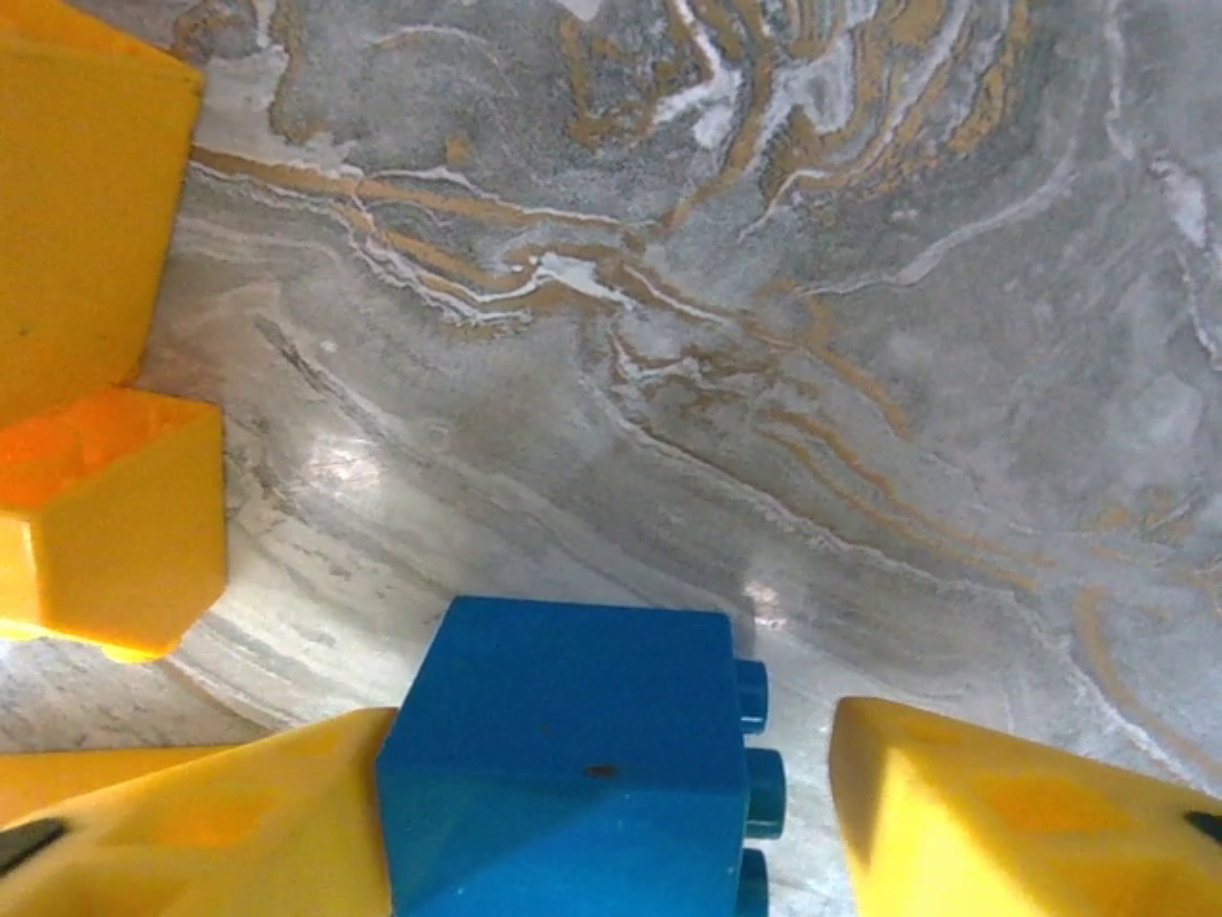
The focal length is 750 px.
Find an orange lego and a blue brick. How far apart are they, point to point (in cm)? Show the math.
Orange lego: at (111, 497), depth ≈ 7.8 cm
Blue brick: at (566, 768), depth ≈ 7.7 cm
Difference across the image ≈ 5.5 cm
Depth difference = 7.8 - 7.7 = 0.1 cm
Straight-line distance = √(difference across the image² + depth difference²) = √(5.5² + 0.1²) = 5.5 cm
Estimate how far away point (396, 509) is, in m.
0.100
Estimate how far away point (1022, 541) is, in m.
0.095
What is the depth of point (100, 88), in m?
0.067
